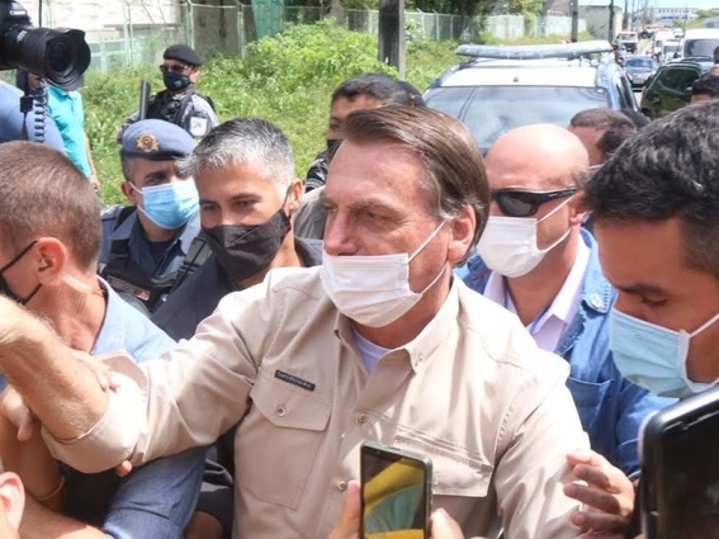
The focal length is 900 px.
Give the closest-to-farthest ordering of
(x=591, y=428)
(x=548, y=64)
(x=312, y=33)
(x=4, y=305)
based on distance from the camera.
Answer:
(x=4, y=305) < (x=591, y=428) < (x=548, y=64) < (x=312, y=33)

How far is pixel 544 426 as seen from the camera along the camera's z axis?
1.82 metres

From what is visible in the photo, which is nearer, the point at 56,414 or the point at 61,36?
the point at 56,414

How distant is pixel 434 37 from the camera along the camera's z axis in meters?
31.2

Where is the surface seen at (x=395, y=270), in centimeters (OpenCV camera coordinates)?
(8, 0, 207)

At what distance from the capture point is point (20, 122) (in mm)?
4126

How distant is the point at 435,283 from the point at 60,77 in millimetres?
1706

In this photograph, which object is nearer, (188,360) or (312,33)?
(188,360)

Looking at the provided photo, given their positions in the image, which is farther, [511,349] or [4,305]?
[511,349]

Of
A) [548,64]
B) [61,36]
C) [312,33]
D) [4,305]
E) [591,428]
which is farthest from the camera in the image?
[312,33]

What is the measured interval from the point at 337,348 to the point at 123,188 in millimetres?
2306

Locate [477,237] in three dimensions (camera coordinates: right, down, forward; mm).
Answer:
(289, -78, 2209)

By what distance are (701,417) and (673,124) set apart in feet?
2.99

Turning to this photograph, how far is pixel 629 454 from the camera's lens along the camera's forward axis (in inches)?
90.8

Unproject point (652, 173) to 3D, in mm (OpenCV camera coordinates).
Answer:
(576, -189, 1774)

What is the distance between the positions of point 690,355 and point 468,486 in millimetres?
526

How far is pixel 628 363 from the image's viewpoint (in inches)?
80.1

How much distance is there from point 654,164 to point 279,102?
44.5 feet

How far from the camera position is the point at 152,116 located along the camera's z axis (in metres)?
7.19

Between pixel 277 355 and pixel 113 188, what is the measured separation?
8012 mm

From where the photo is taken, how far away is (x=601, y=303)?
2.69 meters

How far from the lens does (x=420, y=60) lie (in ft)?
85.1

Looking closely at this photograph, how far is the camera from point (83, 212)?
8.17ft
